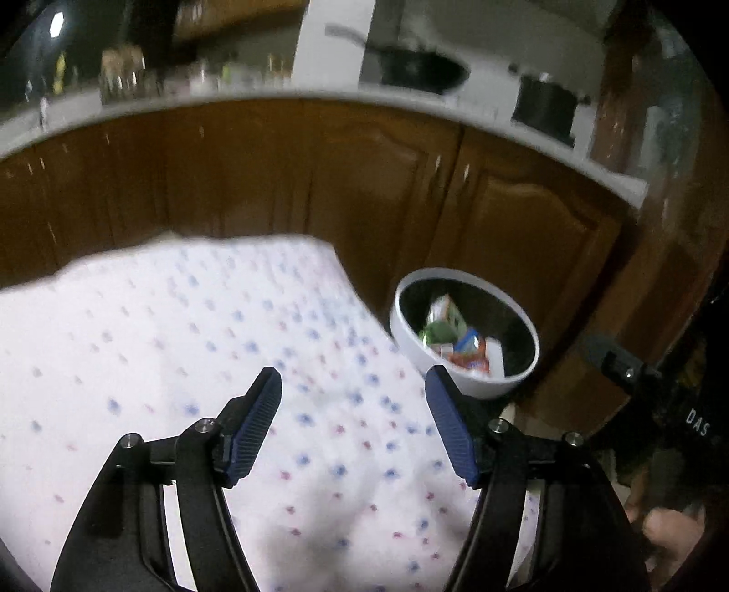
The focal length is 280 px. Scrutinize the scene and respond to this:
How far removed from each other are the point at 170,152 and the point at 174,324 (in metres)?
1.276

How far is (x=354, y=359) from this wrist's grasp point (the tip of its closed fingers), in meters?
0.146

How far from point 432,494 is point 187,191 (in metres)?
1.405

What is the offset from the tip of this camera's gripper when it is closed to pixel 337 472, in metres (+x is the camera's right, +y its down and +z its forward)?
(-0.010, 0.093, 0.051)

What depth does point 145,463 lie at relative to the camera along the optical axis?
0.057 m

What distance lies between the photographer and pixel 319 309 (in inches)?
12.79

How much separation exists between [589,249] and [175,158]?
161.6cm

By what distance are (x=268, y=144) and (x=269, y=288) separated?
0.676 meters

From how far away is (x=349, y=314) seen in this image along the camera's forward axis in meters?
0.325

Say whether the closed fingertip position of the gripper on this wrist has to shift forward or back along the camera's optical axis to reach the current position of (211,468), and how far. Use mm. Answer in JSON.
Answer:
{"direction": "back", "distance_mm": 72}

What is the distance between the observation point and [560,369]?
669mm

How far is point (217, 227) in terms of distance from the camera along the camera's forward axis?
109.8 cm

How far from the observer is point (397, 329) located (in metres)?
0.305

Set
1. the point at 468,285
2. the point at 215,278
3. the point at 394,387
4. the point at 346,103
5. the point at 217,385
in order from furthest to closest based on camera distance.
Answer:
the point at 346,103, the point at 468,285, the point at 215,278, the point at 394,387, the point at 217,385

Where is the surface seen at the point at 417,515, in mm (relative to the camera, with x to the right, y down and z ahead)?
(49, 159, 159)

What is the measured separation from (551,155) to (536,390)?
716 mm

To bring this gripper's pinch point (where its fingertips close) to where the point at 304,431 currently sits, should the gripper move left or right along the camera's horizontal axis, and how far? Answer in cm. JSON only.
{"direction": "left", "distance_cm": 3.7}

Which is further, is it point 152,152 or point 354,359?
point 152,152

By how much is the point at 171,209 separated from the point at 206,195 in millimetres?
381

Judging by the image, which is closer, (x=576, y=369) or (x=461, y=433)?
(x=461, y=433)

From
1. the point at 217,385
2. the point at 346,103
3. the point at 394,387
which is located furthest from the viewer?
the point at 346,103

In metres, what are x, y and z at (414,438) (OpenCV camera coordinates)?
(0.054, 0.116, 0.211)

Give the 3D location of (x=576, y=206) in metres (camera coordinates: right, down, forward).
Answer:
(0.517, -0.216, 0.463)

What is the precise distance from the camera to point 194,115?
86.1cm

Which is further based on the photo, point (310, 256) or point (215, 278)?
point (310, 256)

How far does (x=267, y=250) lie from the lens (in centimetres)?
41.4

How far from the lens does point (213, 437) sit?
69mm
